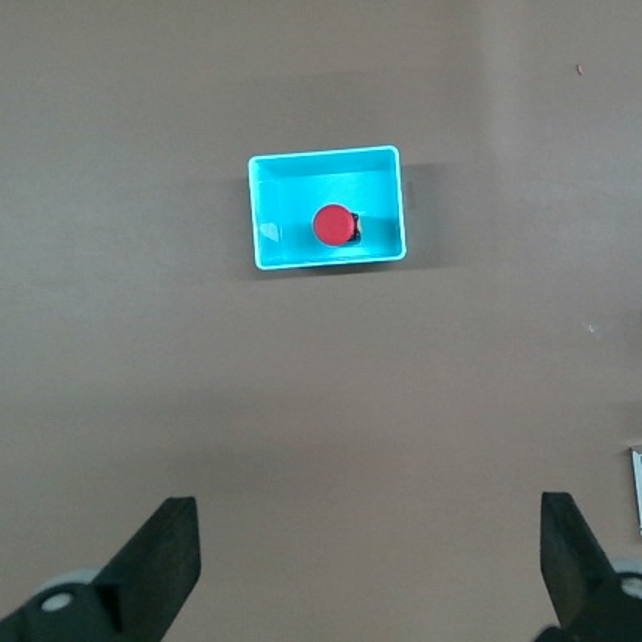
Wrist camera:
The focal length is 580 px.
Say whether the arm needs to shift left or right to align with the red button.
left
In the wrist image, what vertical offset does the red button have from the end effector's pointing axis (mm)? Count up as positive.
+90
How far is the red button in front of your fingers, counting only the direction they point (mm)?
383
